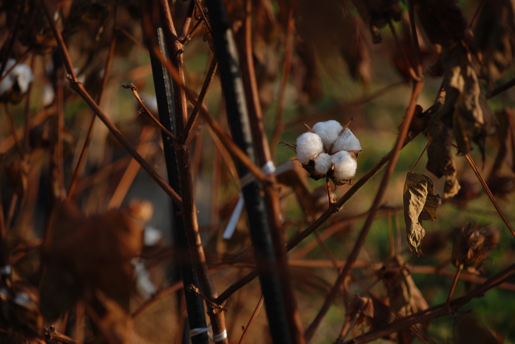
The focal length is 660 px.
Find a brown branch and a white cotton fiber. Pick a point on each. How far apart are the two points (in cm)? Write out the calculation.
Brown branch: pixel (371, 215), depth ~ 54.7 cm
White cotton fiber: pixel (347, 141), depth ~ 67.4 cm
Difference in the image plane ~ 6.7 cm
Depth difference = 67.4 - 54.7 = 12.7 cm
Straight-line distance = sqrt(difference in the image plane**2 + depth difference**2) = sqrt(6.7**2 + 12.7**2) = 14.4 cm
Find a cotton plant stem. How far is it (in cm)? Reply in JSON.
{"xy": [317, 221], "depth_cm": 65.8}
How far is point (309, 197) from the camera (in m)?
0.943
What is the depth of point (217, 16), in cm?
55.7
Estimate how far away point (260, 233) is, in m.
0.559
